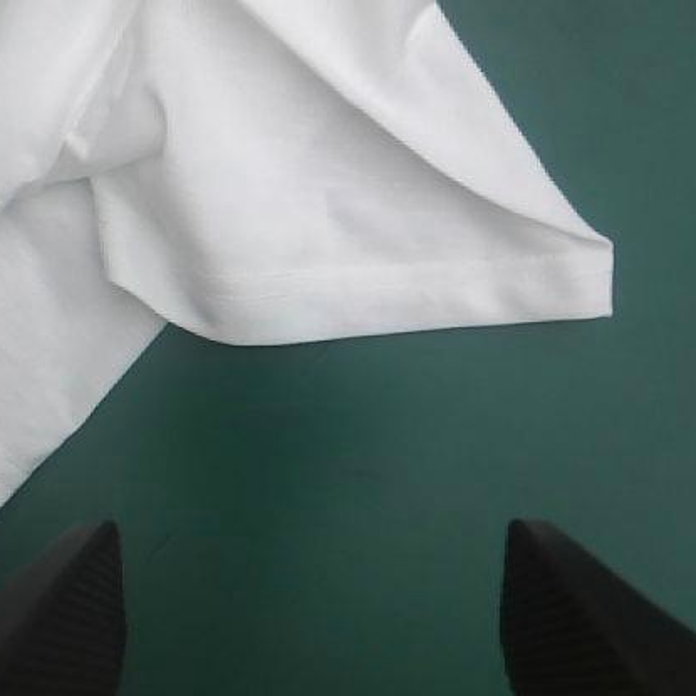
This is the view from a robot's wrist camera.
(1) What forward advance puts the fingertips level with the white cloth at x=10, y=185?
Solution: It's 5.0 inches.
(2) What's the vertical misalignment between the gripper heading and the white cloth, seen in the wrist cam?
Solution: Move 1.5 inches up.
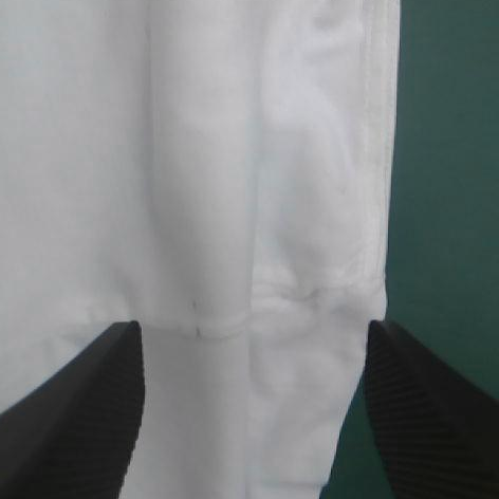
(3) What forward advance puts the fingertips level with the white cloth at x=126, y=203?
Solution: It's 2.9 inches.
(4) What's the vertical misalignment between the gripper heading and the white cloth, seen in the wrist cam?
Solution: Move 0.5 inches up.
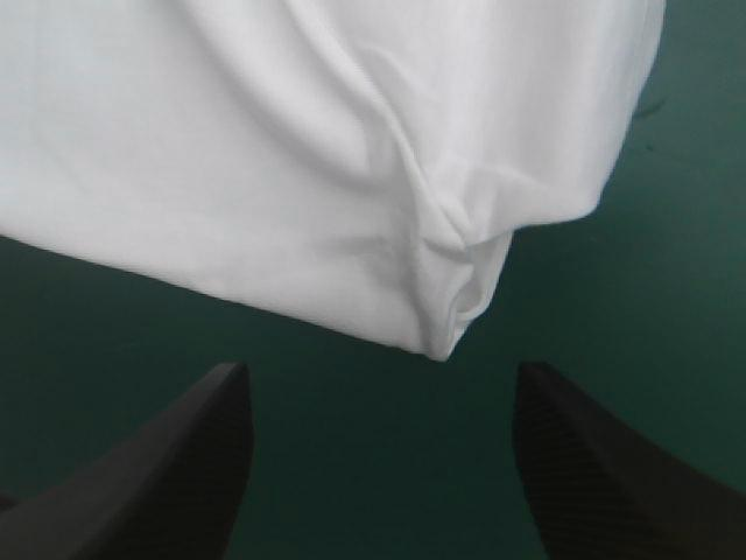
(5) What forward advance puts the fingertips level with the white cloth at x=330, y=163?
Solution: It's 2.5 inches.
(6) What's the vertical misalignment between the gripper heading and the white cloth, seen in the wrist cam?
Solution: Move 1.5 inches up.
